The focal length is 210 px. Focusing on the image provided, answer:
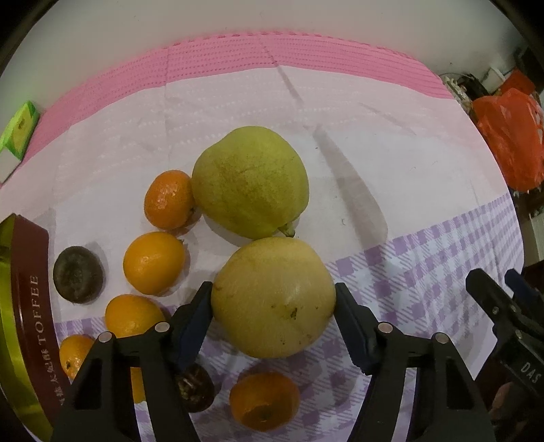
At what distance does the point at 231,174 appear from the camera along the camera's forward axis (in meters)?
0.09

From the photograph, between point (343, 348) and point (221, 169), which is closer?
point (221, 169)

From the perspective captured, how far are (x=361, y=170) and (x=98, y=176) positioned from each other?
0.796ft

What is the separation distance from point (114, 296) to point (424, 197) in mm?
291

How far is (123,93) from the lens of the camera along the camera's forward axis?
18.5cm

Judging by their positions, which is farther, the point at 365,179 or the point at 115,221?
the point at 365,179

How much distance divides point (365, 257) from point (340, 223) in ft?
0.10

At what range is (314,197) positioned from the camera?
0.16 metres

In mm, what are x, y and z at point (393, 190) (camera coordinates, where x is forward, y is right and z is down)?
(171, 113, -30)

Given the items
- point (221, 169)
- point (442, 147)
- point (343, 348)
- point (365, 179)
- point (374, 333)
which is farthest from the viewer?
point (442, 147)

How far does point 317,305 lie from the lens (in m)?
0.09

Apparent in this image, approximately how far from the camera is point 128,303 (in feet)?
0.30

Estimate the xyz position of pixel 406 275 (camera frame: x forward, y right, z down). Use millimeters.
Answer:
(128, 99, 39)

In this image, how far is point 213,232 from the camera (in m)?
0.14

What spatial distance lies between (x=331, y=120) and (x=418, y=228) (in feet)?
0.44

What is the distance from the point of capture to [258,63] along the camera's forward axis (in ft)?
0.73

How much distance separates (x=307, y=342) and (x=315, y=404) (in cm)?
7.4

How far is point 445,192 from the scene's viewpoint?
18.7cm

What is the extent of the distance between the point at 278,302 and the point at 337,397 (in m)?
0.11

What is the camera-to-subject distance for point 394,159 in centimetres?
18.6

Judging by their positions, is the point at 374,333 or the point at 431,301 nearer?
the point at 374,333

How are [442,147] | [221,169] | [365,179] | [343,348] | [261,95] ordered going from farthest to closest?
[442,147] > [261,95] > [365,179] > [343,348] > [221,169]

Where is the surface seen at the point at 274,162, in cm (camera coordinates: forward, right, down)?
(9.5, 0.1, -2.7)
